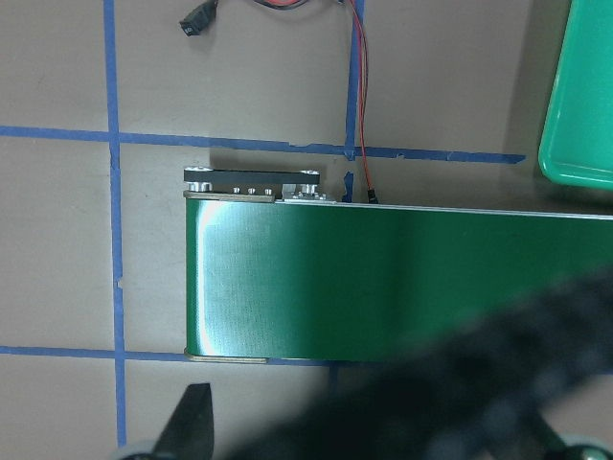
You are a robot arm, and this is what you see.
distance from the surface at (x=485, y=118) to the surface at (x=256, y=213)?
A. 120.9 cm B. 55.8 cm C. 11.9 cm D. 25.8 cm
D.
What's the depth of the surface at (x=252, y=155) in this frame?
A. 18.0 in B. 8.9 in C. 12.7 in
A.
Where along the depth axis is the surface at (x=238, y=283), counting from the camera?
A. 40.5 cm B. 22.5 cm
A.
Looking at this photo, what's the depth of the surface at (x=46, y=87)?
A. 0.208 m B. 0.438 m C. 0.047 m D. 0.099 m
B.
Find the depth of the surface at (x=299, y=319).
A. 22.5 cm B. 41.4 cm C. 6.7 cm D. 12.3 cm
B.
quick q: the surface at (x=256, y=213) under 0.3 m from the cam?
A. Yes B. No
B.
